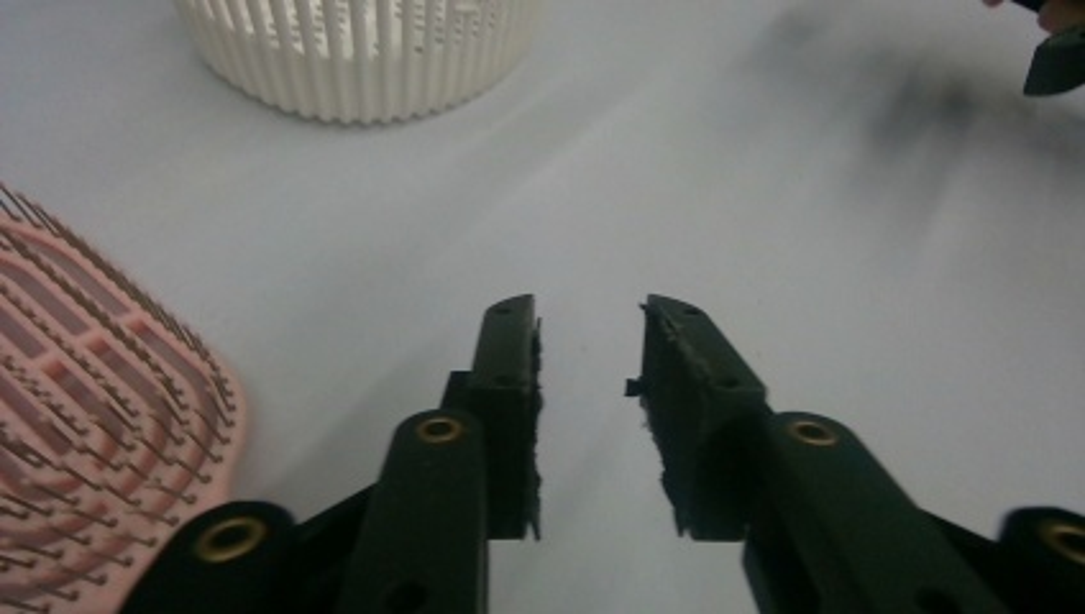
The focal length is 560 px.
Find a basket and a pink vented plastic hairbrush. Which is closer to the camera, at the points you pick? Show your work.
Basket: at (344, 60), depth ~ 18.5 cm
Pink vented plastic hairbrush: at (121, 410), depth ~ 13.4 cm
Comparison: 13.4 < 18.5
Answer: pink vented plastic hairbrush
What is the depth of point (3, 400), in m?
0.129
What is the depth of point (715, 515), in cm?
8.0
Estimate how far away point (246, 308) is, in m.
0.167
